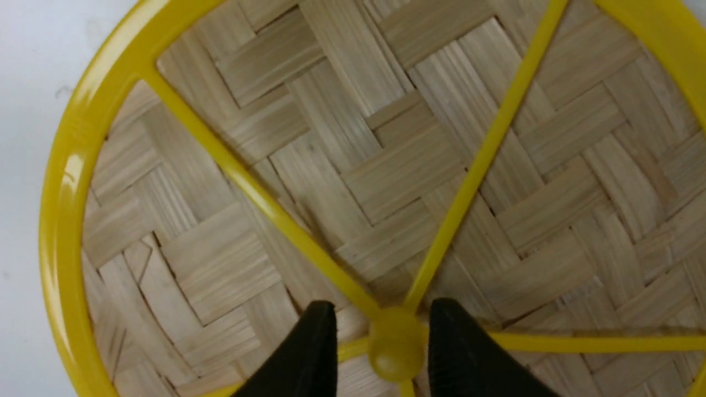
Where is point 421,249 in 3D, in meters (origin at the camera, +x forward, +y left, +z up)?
(0.135, -0.016, -0.011)

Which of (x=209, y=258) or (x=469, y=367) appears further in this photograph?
(x=209, y=258)

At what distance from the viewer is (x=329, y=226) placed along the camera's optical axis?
0.448ft

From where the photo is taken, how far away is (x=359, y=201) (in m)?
0.14

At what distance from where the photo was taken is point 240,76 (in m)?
0.14

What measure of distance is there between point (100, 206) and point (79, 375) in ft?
0.20

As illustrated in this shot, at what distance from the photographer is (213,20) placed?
5.30 inches

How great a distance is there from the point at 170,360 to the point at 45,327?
0.162ft

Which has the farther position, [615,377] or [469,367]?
[615,377]

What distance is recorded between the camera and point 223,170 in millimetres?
139

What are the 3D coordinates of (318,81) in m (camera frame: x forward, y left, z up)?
(0.133, 0.012, 0.034)

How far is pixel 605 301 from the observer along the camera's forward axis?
0.467 ft

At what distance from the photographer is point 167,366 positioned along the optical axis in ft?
0.52

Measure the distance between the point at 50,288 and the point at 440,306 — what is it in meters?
0.12

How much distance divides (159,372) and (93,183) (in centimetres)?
6.2

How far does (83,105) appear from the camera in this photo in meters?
0.14

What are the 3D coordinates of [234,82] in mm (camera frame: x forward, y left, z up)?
(135, 35, 34)

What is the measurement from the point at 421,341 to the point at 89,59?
4.94 inches

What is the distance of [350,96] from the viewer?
0.435 feet

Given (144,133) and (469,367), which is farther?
(144,133)

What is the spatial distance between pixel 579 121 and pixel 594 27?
0.02 metres
